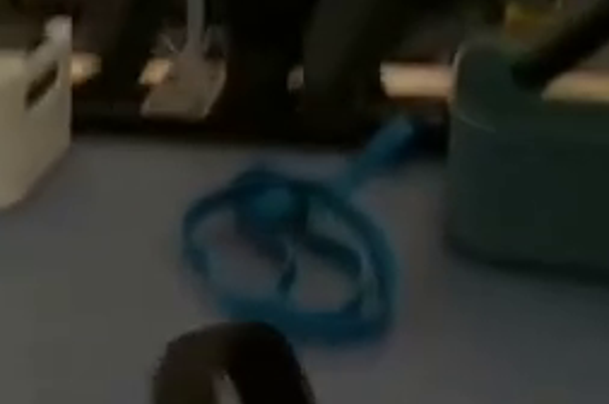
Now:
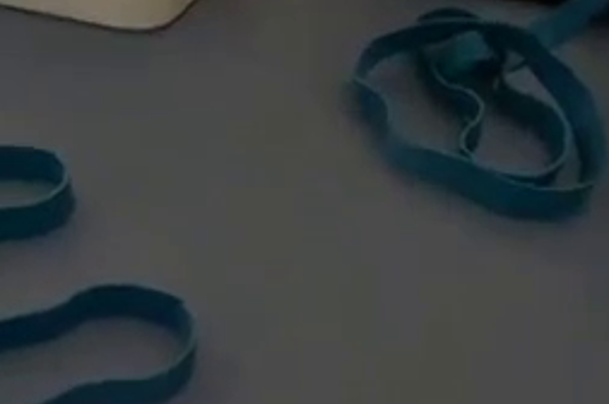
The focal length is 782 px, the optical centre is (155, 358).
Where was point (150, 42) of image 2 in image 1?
[1, 221]
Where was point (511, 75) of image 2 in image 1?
[314, 224]
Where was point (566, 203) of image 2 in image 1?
[370, 329]
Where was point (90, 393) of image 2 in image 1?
out of view
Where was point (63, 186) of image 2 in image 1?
out of view
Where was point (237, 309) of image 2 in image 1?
out of view
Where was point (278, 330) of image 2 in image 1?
out of view
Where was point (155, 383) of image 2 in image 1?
out of view
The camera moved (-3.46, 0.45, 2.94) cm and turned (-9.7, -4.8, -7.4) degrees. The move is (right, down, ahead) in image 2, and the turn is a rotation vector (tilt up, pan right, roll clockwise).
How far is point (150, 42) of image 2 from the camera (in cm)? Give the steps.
Match in image 1: (1, 221)
Lens distortion: small
With the camera's turn undone = (1, 221) rotated by (9.7, 4.8, 7.4) degrees = (91, 66)
Shift in x = 91 − 150 = -59 px
Pixels from centre = 91 − 155 = -64 px
Depth = (focal length × move right − pixels from centre × move ahead) ÷ shift = (782 × (-3.46) − (-64) × 2.94) ÷ (-59) = (-2705.72 − (-188.16)) ÷ (-59) = -2517.56 ÷ (-59) = 42.7 cm
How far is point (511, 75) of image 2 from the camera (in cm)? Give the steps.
Match in image 1: (314, 224)
Lens distortion: small
With the camera's turn undone = (314, 224) rotated by (9.7, 4.8, 7.4) degrees = (418, 106)
Shift in x = 418 − 511 = -93 px
Pixels from centre = 418 − 155 = 263 px
Depth = (focal length × move right − pixels from centre × move ahead) ÷ shift = (782 × (-3.46) − 263 × 2.94) ÷ (-93) = (-2705.72 − 773.22) ÷ (-93) = -3478.94 ÷ (-93) = 37.4 cm
